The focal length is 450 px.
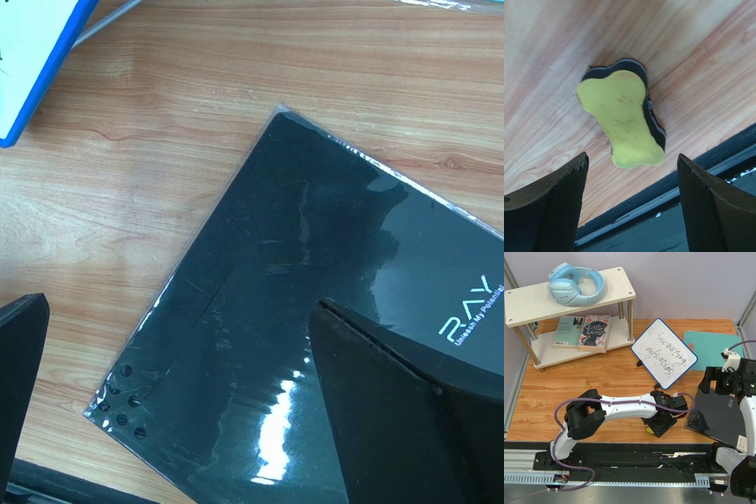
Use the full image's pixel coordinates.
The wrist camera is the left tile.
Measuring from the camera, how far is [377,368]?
103 mm

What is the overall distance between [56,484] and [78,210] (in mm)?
211

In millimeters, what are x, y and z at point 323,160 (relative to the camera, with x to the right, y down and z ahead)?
(40, -54, 276)

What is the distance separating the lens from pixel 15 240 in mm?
303

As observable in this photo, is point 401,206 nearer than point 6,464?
No

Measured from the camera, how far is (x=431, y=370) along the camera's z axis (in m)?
0.088

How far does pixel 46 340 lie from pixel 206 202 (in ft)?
0.510

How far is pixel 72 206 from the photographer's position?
0.296 meters

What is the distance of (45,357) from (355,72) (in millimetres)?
279

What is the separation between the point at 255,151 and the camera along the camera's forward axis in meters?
0.278

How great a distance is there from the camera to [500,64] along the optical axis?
0.872 ft

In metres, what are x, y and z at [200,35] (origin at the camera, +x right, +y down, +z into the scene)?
(-0.033, -0.134, 0.277)

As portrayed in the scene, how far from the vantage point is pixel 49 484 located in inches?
12.78

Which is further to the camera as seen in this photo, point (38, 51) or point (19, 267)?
point (19, 267)

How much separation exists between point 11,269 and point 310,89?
23.7 cm

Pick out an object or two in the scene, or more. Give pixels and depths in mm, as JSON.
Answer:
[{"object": "black glossy panel", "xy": [267, 317], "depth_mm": 284}]

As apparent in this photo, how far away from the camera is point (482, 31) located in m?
0.265

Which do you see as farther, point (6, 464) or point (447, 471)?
point (6, 464)
